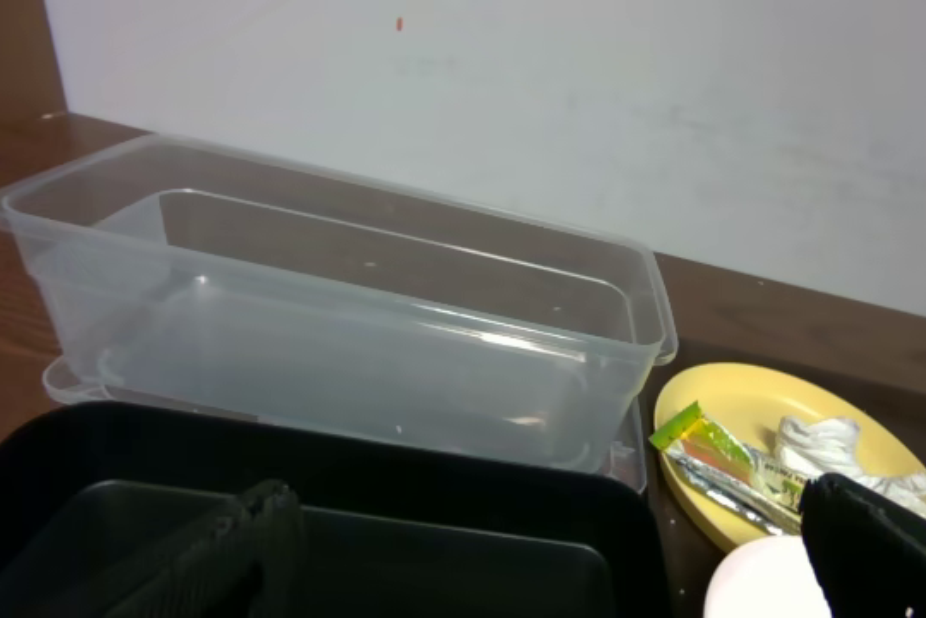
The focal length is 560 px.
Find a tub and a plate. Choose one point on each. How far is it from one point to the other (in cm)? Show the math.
Tub: at (338, 292), depth ≈ 25.1 cm
Plate: at (887, 450), depth ≈ 37.3 cm
Gap across the image ≈ 33.9 cm
Depth gap = 37.3 − 25.1 = 12.2 cm
Straight-line distance = √(gap across the image² + depth gap²) = √(33.9² + 12.2²) = 36.0 cm
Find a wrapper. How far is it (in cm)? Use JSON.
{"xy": [724, 460], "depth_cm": 33.2}
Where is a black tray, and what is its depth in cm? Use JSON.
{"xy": [424, 515], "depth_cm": 27.0}
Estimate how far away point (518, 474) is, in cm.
26.3
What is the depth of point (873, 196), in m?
0.571
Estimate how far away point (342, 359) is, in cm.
27.9
